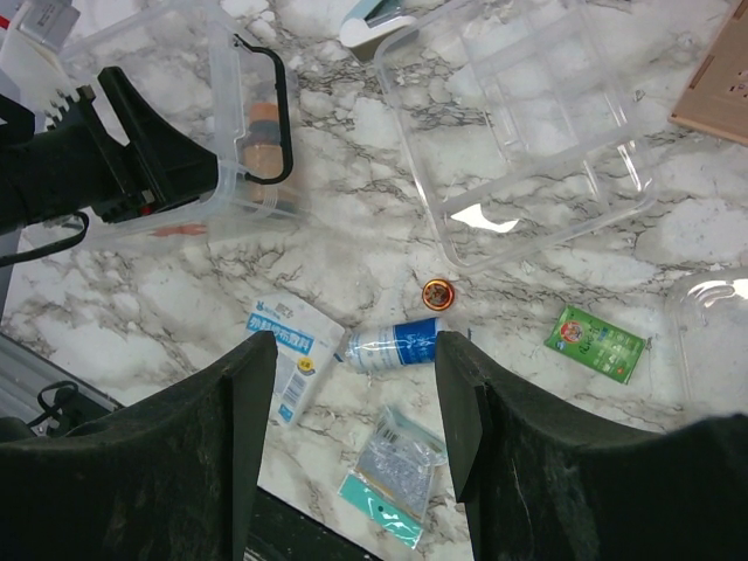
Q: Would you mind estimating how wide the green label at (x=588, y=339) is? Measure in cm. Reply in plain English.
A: 3.1 cm wide.
